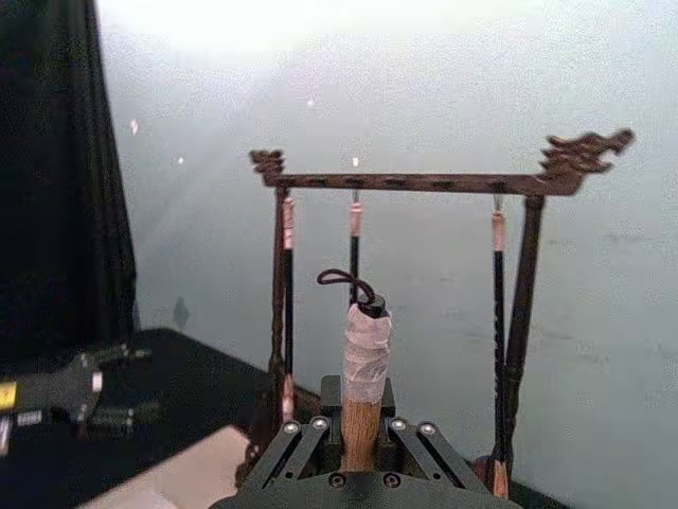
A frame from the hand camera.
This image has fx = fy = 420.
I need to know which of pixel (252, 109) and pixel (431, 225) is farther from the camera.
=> Pixel (252, 109).
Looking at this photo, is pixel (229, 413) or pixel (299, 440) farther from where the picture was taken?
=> Pixel (229, 413).
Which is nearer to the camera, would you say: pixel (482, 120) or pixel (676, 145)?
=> Pixel (676, 145).
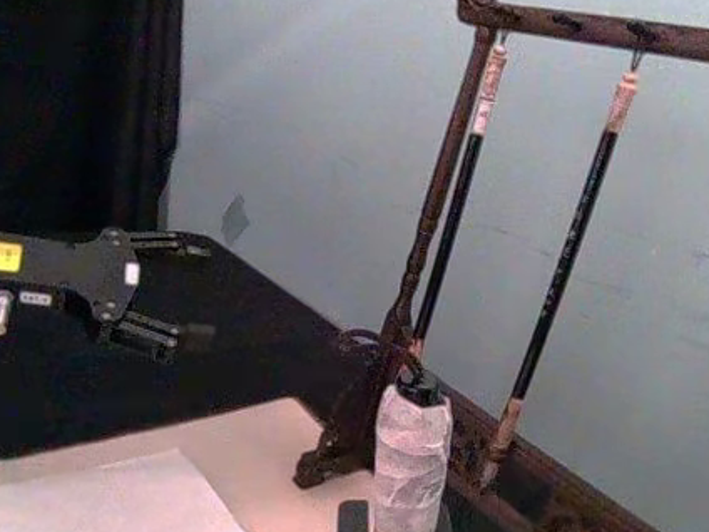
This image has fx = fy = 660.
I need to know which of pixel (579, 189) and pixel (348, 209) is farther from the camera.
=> Pixel (348, 209).
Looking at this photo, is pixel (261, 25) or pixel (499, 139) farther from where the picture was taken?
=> Pixel (261, 25).
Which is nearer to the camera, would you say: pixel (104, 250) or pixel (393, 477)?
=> Pixel (393, 477).
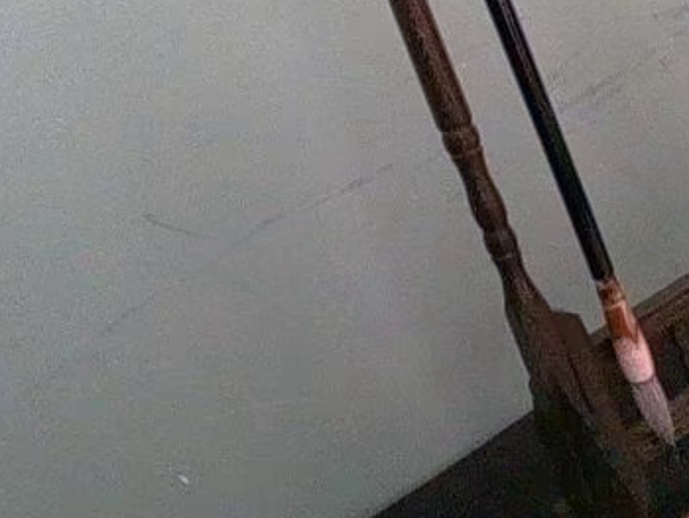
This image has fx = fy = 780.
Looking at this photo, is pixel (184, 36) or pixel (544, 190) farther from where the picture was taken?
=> Pixel (544, 190).
